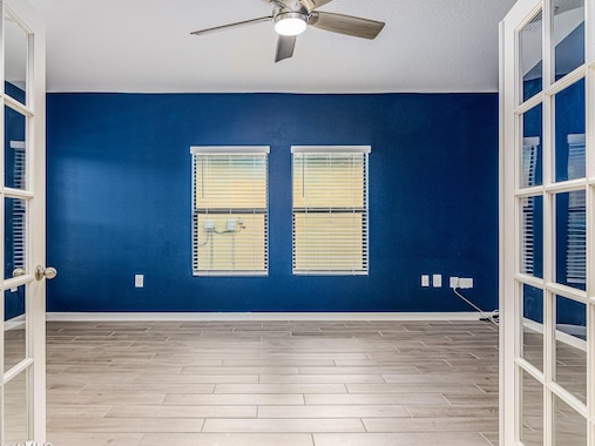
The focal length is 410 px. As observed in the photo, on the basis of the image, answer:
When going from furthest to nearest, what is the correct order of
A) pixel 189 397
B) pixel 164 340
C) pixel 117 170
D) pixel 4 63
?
pixel 117 170 > pixel 164 340 > pixel 189 397 > pixel 4 63

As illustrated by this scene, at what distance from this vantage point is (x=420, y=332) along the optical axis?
12.9ft

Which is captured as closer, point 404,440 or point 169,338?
point 404,440

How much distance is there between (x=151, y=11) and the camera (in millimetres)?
3026

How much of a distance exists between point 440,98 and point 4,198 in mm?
4237

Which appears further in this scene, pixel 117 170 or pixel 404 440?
pixel 117 170

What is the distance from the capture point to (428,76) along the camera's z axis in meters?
4.17

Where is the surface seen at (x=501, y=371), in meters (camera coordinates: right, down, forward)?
(0.79, 0.58, 1.67)

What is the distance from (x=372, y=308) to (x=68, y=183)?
3.47 meters

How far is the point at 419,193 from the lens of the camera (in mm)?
4461

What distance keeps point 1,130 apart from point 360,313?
373cm

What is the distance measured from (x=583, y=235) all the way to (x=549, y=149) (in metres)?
0.31

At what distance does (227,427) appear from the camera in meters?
2.09

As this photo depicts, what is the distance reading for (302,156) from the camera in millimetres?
4353

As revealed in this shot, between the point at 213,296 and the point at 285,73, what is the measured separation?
238cm

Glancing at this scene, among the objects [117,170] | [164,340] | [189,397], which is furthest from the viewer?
[117,170]

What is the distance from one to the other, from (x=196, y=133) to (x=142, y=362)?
237 centimetres

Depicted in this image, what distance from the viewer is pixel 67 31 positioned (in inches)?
126

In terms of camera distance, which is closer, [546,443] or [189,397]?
[546,443]

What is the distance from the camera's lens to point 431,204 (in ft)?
14.7

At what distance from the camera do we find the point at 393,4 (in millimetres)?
3076

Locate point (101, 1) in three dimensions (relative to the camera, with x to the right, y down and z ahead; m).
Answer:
(-1.44, -1.62, 2.90)

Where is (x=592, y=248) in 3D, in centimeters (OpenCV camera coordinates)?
(77, 7, 114)
